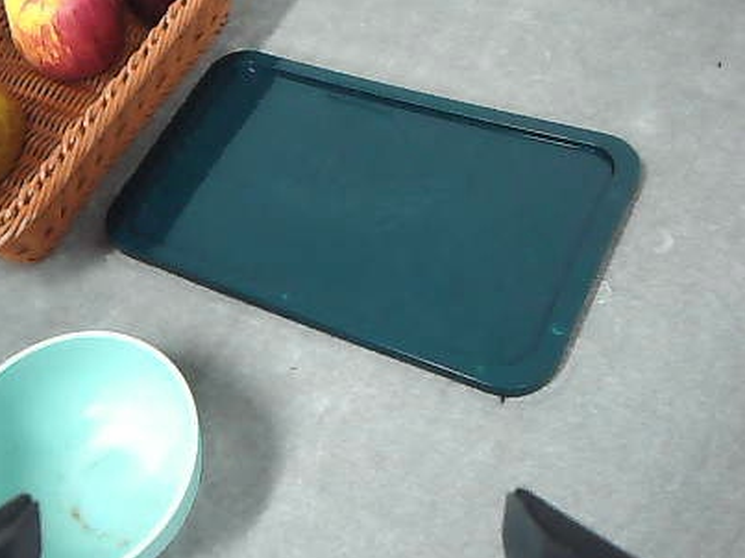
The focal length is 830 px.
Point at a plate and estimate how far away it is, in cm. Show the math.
Location: (378, 211)
Opposite edges: (169, 125), (598, 282)
Span in the image = √((598 − 169)² + (282 − 125)²) = 457 px
Physical span ≈ 26.9 cm
Distance = focal length × physical span / span in the image = 830 × 26.9 / 457 = 48.9 cm
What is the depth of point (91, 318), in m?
0.466
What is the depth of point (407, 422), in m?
0.397
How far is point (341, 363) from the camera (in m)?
0.420
